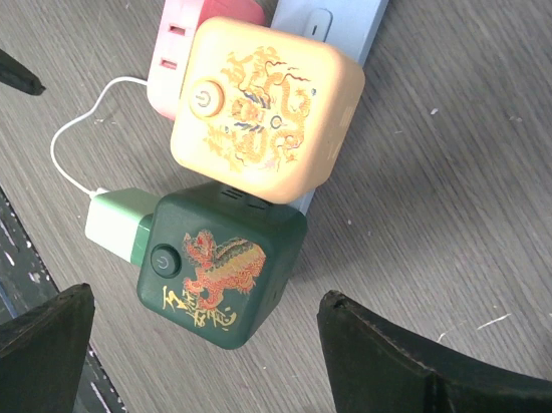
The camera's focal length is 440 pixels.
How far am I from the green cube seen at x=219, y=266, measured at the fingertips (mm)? Roughly 29 millimeters.
